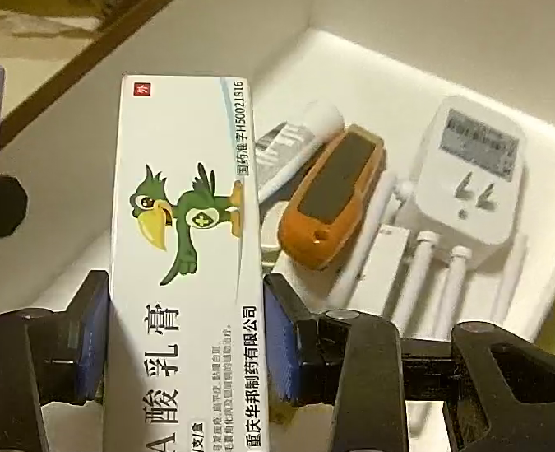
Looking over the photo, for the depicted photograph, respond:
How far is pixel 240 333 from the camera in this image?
131 millimetres

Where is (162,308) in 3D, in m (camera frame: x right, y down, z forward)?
(-0.025, 0.018, 0.132)

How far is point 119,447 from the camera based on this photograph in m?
0.12

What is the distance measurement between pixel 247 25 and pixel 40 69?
0.65 metres

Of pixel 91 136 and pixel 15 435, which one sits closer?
pixel 15 435

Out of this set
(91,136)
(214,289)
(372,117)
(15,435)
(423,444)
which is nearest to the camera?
(15,435)

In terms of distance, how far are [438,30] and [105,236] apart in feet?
0.82

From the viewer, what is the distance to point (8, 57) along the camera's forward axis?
95.2cm

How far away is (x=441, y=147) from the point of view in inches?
12.52

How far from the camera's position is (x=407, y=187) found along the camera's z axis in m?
0.32

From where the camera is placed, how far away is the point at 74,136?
0.31 meters

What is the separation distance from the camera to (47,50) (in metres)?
0.94

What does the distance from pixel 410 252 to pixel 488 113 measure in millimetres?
96

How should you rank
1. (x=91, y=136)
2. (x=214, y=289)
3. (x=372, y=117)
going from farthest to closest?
1. (x=372, y=117)
2. (x=91, y=136)
3. (x=214, y=289)

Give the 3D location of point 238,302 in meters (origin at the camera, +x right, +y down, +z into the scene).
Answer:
(-0.008, 0.017, 0.134)

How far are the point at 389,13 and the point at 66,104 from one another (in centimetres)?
22.1

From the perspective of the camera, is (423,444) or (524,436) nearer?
(524,436)

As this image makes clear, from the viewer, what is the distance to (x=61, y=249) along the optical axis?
34.3 centimetres

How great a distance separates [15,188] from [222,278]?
0.08 m

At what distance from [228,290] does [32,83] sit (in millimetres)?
882

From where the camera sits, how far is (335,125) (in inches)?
14.40

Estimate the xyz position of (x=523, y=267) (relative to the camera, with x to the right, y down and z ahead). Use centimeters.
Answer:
(13.7, 2.6, 32.3)

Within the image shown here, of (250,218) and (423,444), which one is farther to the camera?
(423,444)
